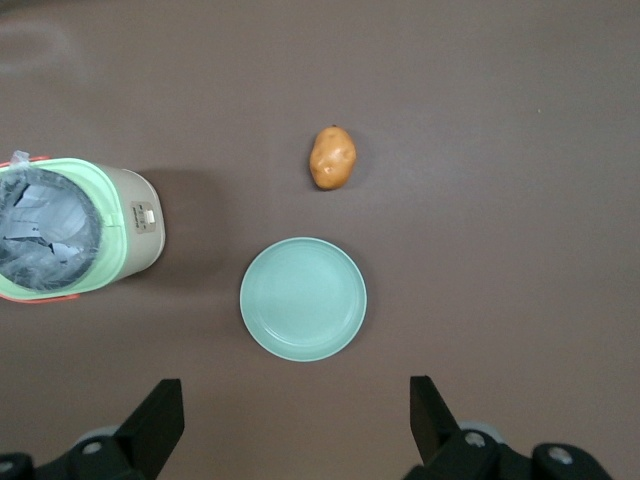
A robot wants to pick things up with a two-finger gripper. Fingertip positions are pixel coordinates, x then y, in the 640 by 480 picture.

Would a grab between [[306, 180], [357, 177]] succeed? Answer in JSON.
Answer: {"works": true}

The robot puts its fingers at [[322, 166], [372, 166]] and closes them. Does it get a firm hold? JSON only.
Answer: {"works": false, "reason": "finger_hits_object"}

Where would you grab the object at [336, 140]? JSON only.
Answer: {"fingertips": [[304, 159], [360, 158]]}

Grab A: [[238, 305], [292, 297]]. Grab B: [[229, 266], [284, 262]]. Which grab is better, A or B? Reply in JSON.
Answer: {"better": "A", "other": "finger_hits_object"}

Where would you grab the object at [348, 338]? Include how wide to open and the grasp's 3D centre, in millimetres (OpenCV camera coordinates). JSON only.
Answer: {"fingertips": [[238, 299], [293, 294]], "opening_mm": 88, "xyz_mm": [-94, 91, 623]}

